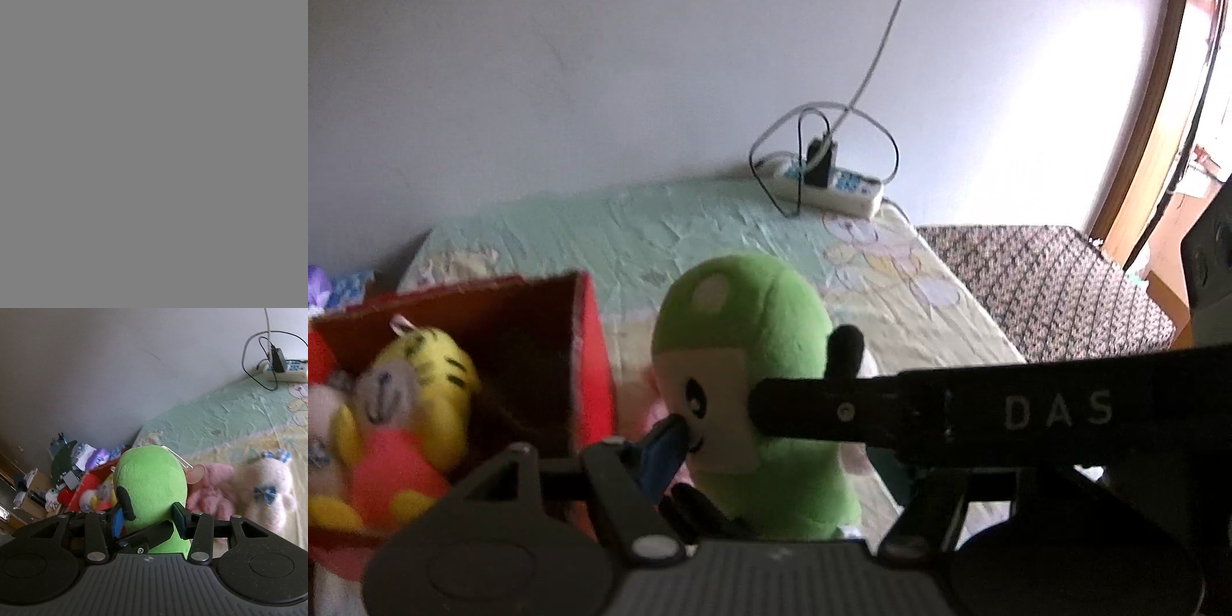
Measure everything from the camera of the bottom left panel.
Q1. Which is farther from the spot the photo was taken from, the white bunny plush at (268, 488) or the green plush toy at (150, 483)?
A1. It would be the white bunny plush.

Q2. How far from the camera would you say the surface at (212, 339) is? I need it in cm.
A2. Maybe 45.9 centimetres.

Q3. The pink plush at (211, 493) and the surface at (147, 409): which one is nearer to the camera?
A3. The pink plush at (211, 493) is closer to the camera.

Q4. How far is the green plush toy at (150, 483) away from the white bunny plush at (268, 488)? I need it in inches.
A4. Around 7.5 inches, point to point.

